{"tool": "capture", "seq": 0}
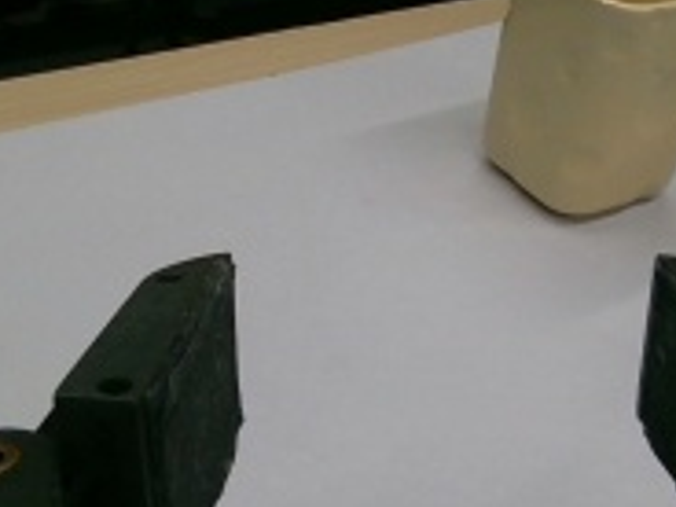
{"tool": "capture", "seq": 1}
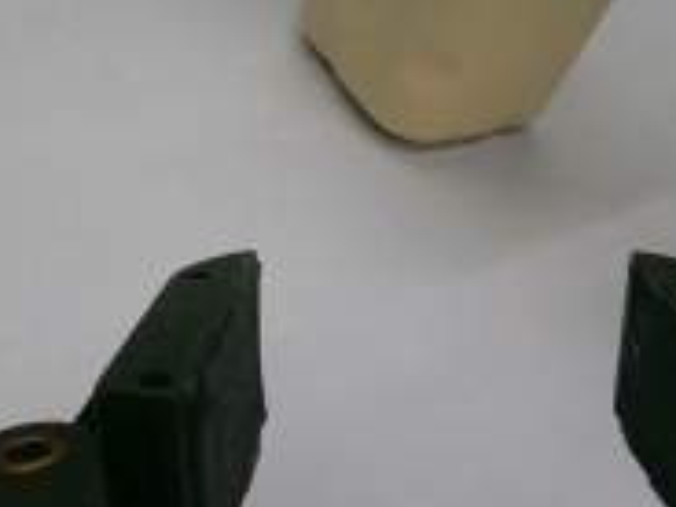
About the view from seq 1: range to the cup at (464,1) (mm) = 240
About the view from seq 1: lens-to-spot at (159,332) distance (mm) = 88
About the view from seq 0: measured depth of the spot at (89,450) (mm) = 77
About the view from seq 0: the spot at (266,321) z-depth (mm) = 326
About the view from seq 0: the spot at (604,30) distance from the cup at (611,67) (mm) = 16
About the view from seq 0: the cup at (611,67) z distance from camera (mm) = 339
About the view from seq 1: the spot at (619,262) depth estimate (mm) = 278
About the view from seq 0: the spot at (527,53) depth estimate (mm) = 373
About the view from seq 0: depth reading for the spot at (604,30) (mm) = 334
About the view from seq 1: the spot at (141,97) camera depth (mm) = 264
